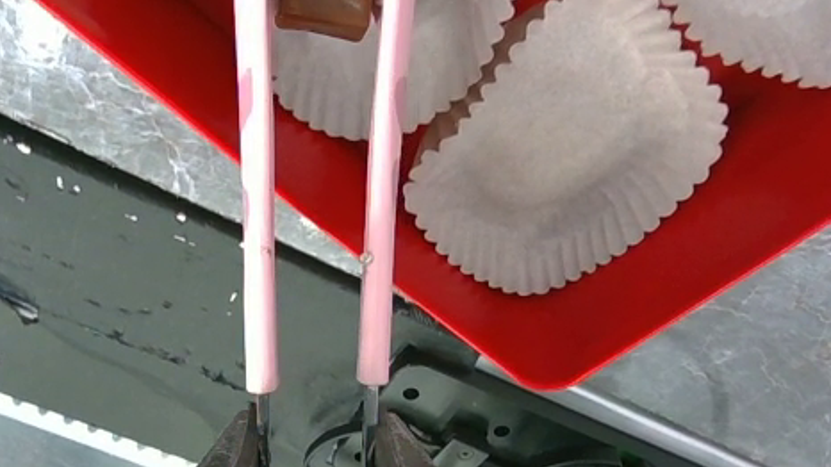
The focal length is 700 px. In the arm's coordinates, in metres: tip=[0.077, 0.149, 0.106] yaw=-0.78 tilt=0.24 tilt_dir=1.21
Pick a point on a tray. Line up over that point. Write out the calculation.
Tray: at (808, 154)
Where the gripper would land: (350, 211)
Offset right in the image ≈ 0.111 m
Offset up in the image ≈ 0.042 m
Image right, in the arm's axes = (cos(yaw), sin(yaw)) = (cos(-0.78), sin(-0.78)) = (0.711, -0.703)
Image up, in the arm's axes = (-sin(yaw), cos(yaw)) = (0.703, 0.711)
Move = offset right · image right + offset up · image up = 0.111 · (0.711, -0.703) + 0.042 · (0.703, 0.711) = (0.108, -0.048) m
New position = tip + move = (0.077, 0.149) + (0.108, -0.048) = (0.185, 0.101) m
Distance to move = √(0.108² + (-0.048)²) = 0.118 m
Lined up to begin with (within 0.02 m)? 0.118 ≥ 0.02, so no
